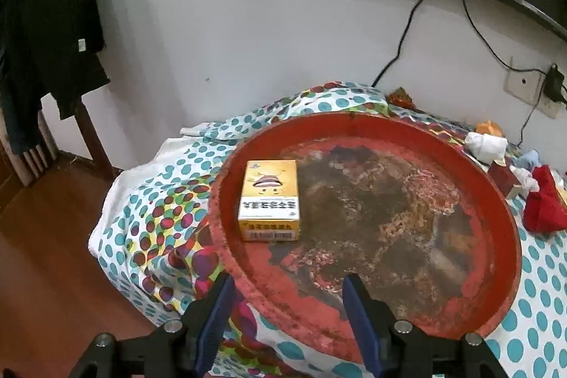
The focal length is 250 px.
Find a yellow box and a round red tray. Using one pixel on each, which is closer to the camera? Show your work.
Yellow box: pixel (268, 215), depth ≈ 20.7 cm
Round red tray: pixel (396, 207), depth ≈ 25.6 cm
Depths: 20.7 < 25.6
Closer to the camera: yellow box
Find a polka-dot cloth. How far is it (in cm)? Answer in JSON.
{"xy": [150, 241], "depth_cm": 37.2}
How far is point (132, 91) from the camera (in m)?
0.744
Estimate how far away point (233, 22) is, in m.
0.472
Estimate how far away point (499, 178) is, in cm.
27.9
